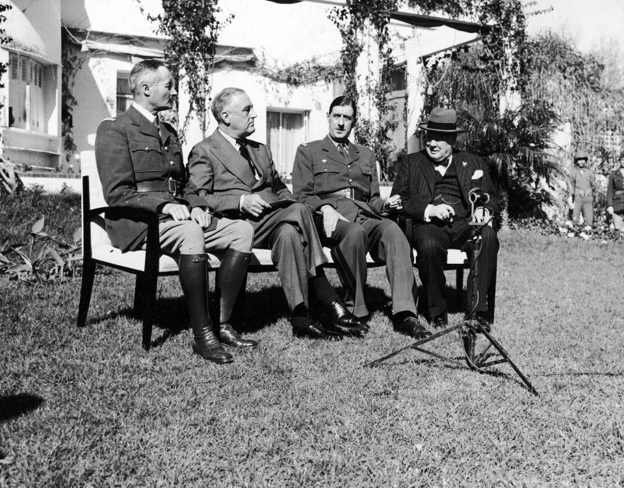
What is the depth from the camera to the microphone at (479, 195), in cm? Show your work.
Opposite edges: (468, 197), (488, 197)
Real span across the line of sight ≈ 11.1 cm
Apparent span = 488 − 468 = 20 px
Focal length ≈ 620 px
Distance from the camera = focal length × real span / apparent span = 620 × 11.1 / 20 = 344.1 cm
